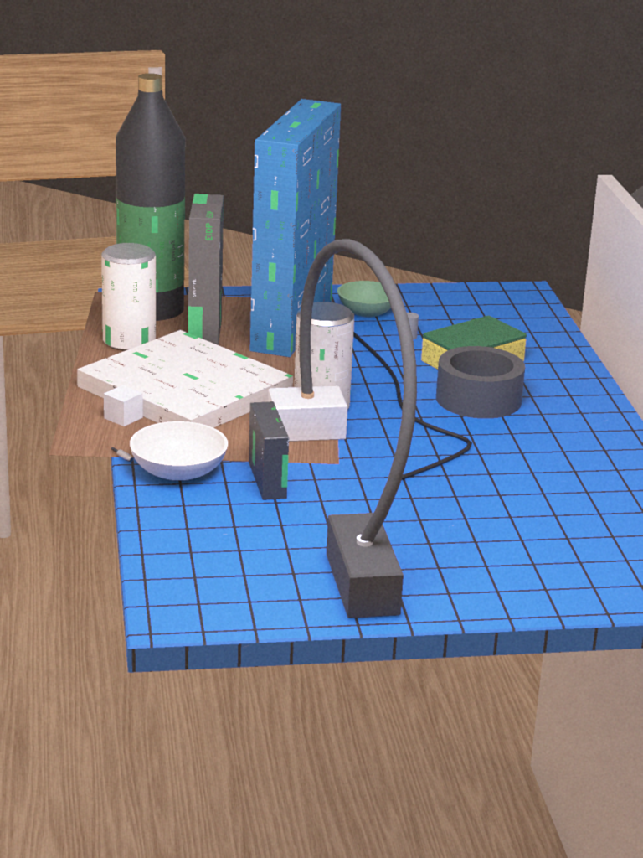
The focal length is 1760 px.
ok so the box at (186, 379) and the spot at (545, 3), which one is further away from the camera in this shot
the spot at (545, 3)
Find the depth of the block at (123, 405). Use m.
approximately 2.00 metres
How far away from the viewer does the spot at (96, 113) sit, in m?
approximately 3.55 metres
